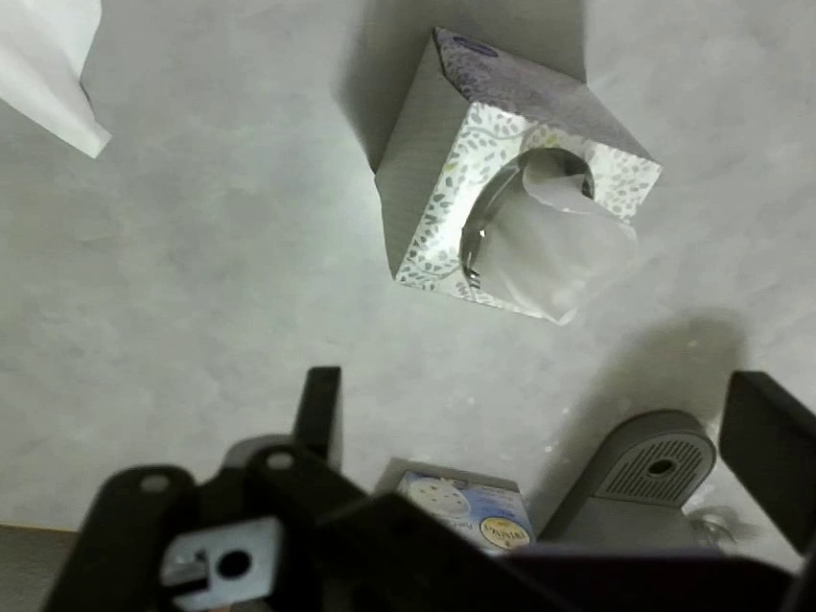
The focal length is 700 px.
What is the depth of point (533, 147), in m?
0.36
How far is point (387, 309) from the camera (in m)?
0.58
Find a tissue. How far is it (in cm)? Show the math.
Position in the image: (557, 252)
Edges: (491, 179), (584, 294)
Apparent size = sqrt((584 - 491)^2 + (294 - 179)^2) = 148 px
Actual size: about 7.8 cm
Depth = focal length * actual size / apparent size = 700 * 7.8 / 148 = 36.9 cm
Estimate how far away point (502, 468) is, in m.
0.71
